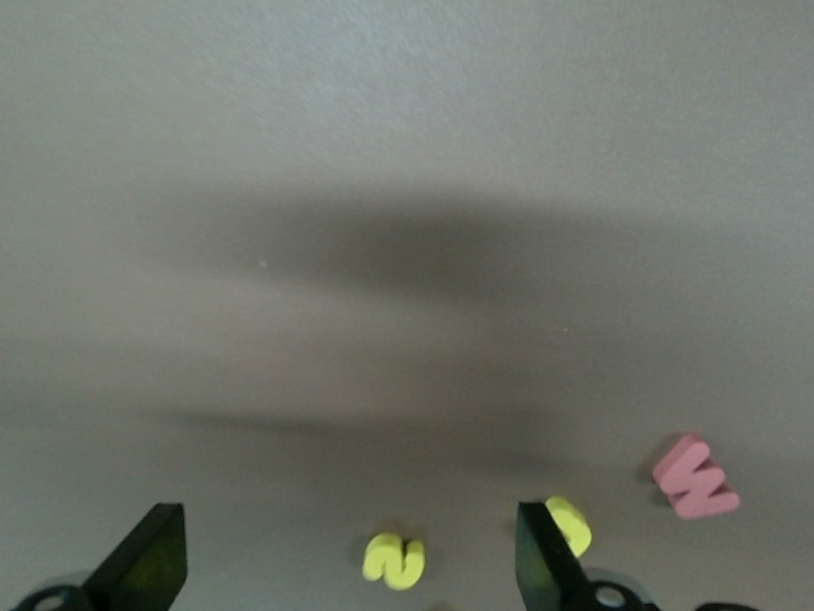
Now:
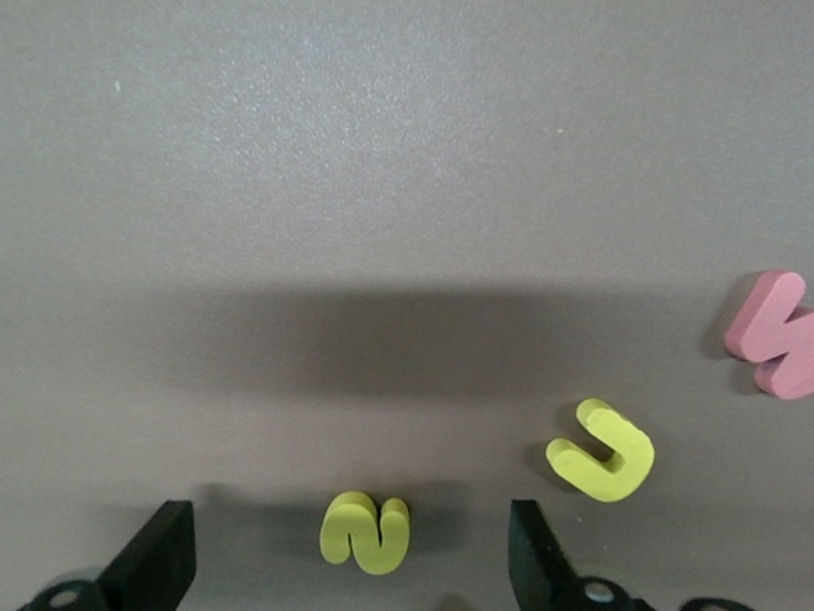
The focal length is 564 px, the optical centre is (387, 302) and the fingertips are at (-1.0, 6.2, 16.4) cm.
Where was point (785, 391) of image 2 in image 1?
[684, 513]
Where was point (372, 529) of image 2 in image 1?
[399, 560]
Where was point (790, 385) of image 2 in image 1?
[687, 510]
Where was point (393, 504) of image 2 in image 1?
[415, 545]
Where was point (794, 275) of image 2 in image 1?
[703, 444]
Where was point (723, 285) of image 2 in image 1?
[657, 439]
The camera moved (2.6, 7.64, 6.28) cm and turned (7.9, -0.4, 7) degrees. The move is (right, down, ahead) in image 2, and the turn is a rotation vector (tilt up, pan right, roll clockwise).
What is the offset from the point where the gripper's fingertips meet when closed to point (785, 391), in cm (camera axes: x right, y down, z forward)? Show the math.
Same point in image 1: (684, 513)
Lens distortion: small
With the camera's turn undone = (684, 513) rotated by (-7.9, 0.4, -7) degrees = (737, 566)
Disparity in y = 566 - 391 = 175 px
Pixels from centre = 566 - 302 = 264 px
Depth = (focal length * move down - pixels from centre * move ahead) / disparity = (564 * 7.64 - 264 * 6.28) / 175 = (4308.96 - 1657.92) / 175 = 2651.04 / 175 = 15.1 cm
Right of the camera = (x - centre x) * depth / focal length = (785 - 387) * 15.1 / 564 = 10.7 cm
Down from the camera = (y - centre y) * depth / focal length = (391 - 302) * 15.1 / 564 = 2.4 cm
Offset = (right, down, depth) - fingertips = (10.7, 2.4, 15.1) - (-1.0, 6.2, 16.4) = (11.7, -3.8, -1.3) cm
Would closing now pinch that exact spot? no
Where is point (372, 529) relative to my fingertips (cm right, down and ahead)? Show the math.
Same point in image 1: (399, 560)
Lens distortion: small
With the camera's turn undone = (399, 560) rotated by (-7.9, 0.4, -7) degrees = (443, 657)
Disparity in y = 657 - 529 = 128 px
Pixels from centre = 657 - 302 = 355 px
Depth = (focal length * move down - pixels from centre * move ahead) / disparity = (564 * 7.64 - 355 * 6.28) / 128 = (4308.96 - 2229.4) / 128 = 2079.56 / 128 = 16.2 cm
Right of the camera = (x - centre x) * depth / focal length = (372 - 387) * 16.2 / 564 = -0.4 cm
Down from the camera = (y - centre y) * depth / focal length = (529 - 302) * 16.2 / 564 = 6.5 cm
Offset = (right, down, depth) - fingertips = (-0.4, 6.5, 16.2) - (-1.0, 6.2, 16.4) = (0.6, 0.3, -0.2) cm
Would closing now pinch that exact spot? yes
